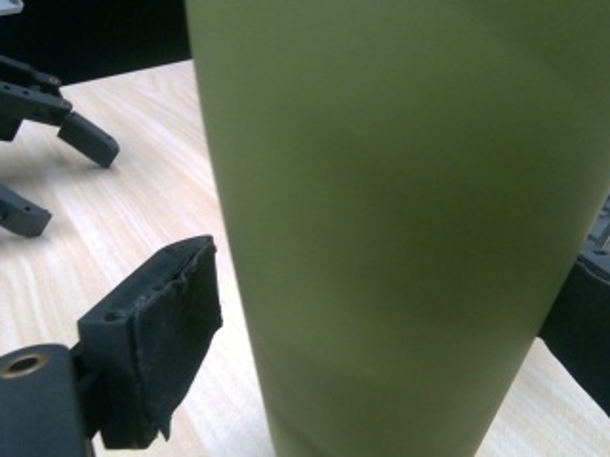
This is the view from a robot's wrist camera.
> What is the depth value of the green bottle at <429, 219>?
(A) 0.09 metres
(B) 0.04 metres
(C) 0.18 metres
(B) 0.04 metres
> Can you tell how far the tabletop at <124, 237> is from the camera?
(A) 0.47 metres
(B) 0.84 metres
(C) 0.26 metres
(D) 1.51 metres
(C) 0.26 metres
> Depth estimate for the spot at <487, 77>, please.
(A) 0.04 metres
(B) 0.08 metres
(A) 0.04 metres
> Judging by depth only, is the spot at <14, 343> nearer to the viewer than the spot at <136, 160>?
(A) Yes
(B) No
(A) Yes
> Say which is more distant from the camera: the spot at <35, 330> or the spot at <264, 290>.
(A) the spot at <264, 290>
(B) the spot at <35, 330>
(B) the spot at <35, 330>
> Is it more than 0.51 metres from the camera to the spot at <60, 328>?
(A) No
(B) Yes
(A) No
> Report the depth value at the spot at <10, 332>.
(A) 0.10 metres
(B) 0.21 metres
(B) 0.21 metres
